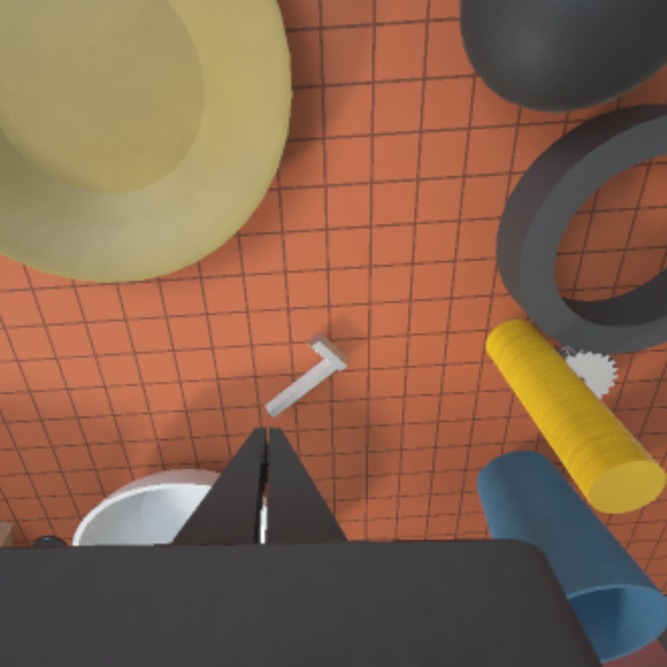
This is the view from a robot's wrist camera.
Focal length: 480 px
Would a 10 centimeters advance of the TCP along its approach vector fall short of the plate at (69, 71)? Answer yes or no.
No.
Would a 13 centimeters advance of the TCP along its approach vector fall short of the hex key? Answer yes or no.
No.
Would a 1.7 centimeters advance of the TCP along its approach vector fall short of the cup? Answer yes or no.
Yes.
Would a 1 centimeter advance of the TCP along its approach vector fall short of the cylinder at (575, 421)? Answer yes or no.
Yes.
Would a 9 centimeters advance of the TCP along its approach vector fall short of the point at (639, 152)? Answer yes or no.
No.
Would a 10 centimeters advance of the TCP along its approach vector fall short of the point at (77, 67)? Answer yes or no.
No.
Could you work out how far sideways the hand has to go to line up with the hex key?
1.8 centimeters to the right, approximately.
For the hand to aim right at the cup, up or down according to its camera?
Head down to aim at the cup.
